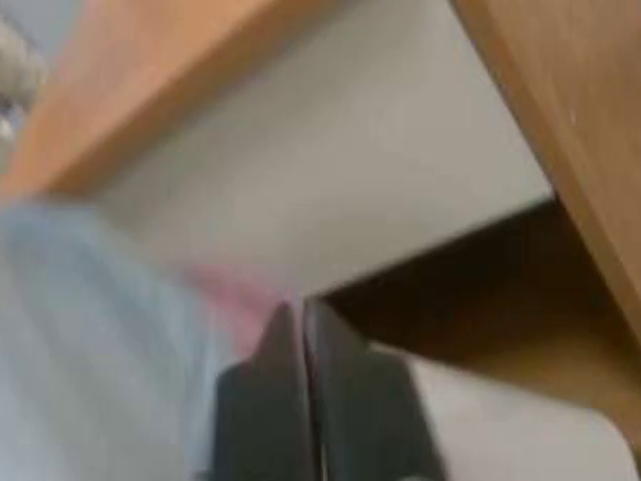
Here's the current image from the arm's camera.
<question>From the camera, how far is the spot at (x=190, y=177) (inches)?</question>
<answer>About 17 inches.</answer>
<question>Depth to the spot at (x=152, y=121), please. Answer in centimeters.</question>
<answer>Close to 38 centimeters.</answer>
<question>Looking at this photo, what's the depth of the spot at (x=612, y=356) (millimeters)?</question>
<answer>Looks like 569 millimeters.</answer>
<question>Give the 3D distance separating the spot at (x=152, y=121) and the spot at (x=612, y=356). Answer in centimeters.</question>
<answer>That's roughly 39 centimeters.</answer>
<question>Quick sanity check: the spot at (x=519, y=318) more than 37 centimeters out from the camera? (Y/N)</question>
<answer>Y</answer>
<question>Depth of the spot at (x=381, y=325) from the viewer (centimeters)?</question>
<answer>Maybe 74 centimeters.</answer>
